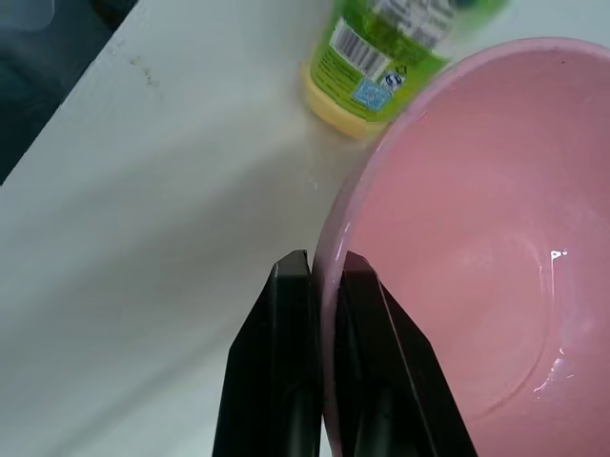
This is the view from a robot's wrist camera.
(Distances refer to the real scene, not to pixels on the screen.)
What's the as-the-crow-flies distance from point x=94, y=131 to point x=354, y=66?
14.3 cm
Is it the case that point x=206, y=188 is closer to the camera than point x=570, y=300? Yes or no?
no
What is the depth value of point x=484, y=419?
14.2 cm
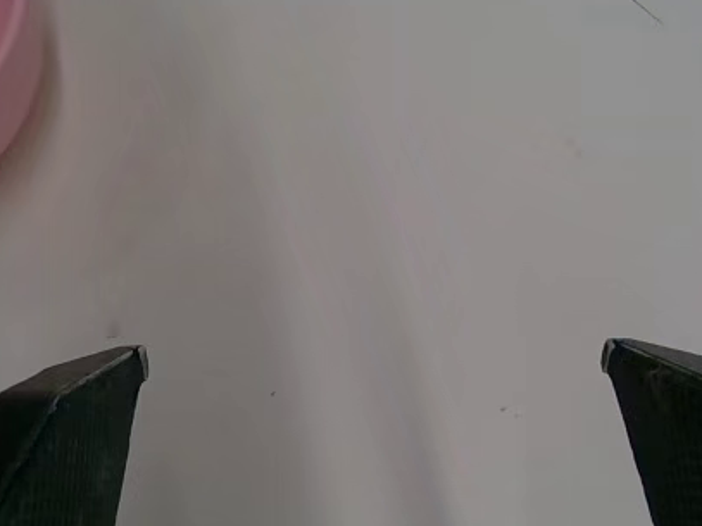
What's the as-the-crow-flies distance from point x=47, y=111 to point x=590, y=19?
21.0 cm
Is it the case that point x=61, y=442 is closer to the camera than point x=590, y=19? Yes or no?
yes
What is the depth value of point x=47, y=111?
25.1 cm
